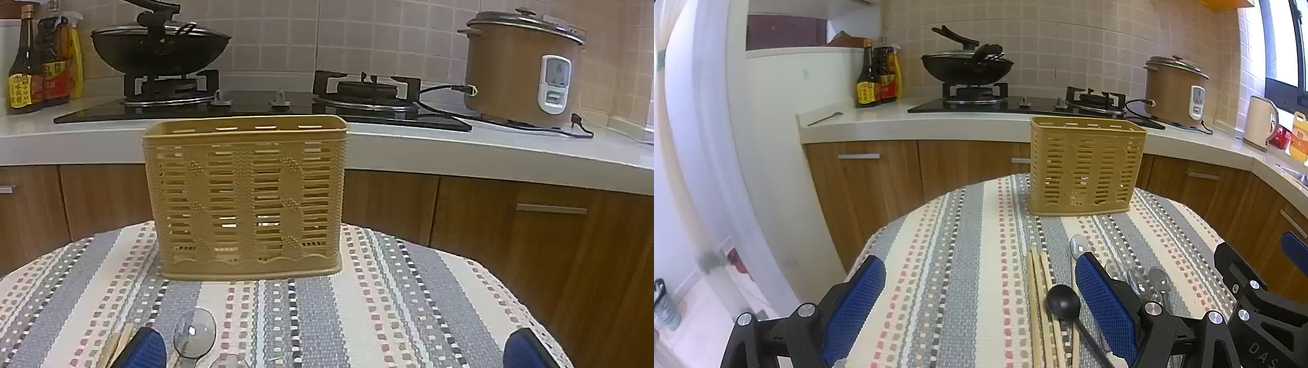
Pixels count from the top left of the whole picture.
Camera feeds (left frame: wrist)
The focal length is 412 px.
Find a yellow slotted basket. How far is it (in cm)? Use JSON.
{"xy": [244, 195], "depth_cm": 35.2}
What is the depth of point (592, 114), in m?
1.120
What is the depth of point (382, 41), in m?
1.027
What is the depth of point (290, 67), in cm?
104.2
